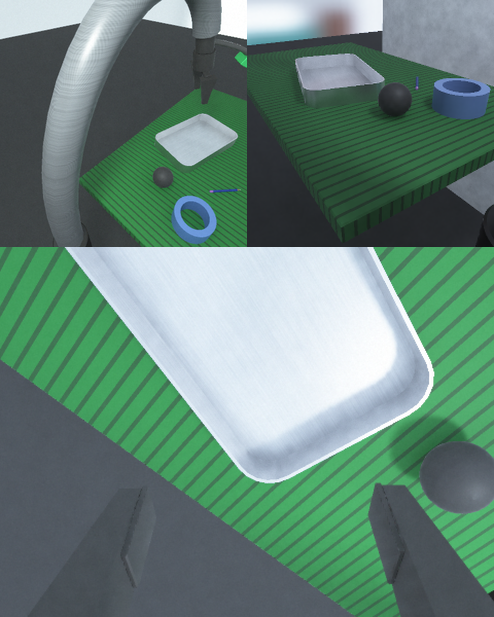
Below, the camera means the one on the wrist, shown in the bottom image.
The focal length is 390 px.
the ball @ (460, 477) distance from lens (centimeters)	32.3
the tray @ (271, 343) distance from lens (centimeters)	34.6
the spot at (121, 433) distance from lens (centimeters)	40.2
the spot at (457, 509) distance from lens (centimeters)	33.5
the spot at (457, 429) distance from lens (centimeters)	36.8
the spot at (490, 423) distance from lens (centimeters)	36.2
